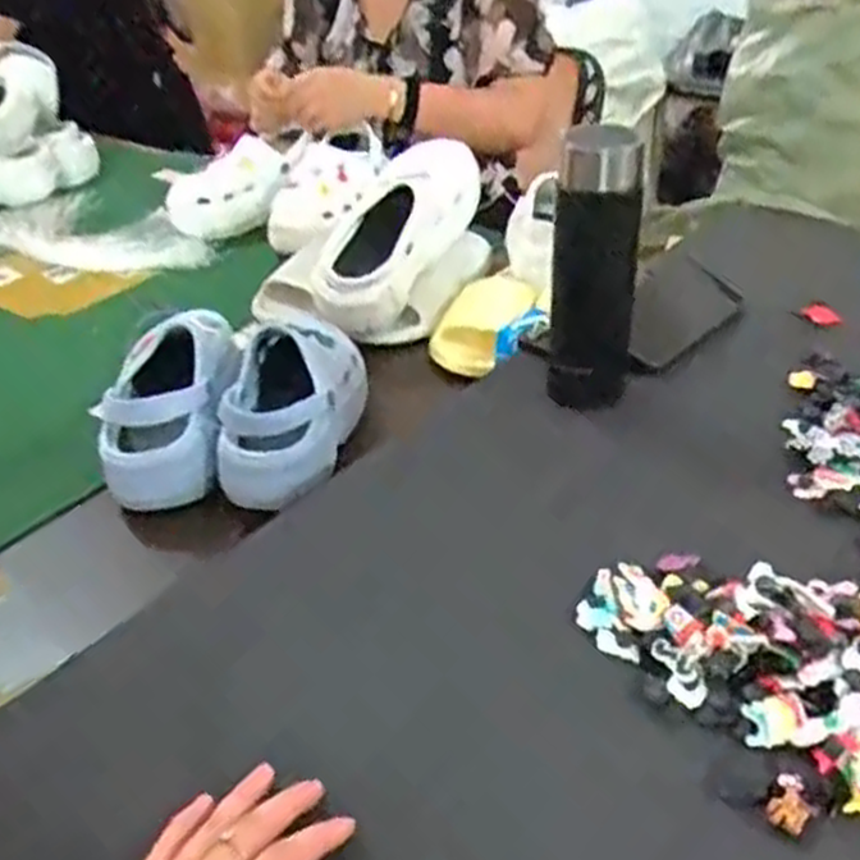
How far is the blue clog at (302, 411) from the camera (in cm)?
89.0
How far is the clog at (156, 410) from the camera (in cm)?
91.8
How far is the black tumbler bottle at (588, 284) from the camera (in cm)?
72.1
